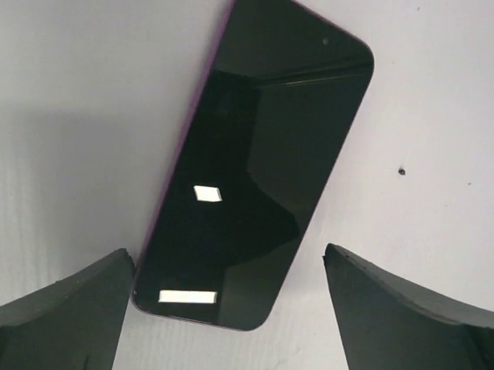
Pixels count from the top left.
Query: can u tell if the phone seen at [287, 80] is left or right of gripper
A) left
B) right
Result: B
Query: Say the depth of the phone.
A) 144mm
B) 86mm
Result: A
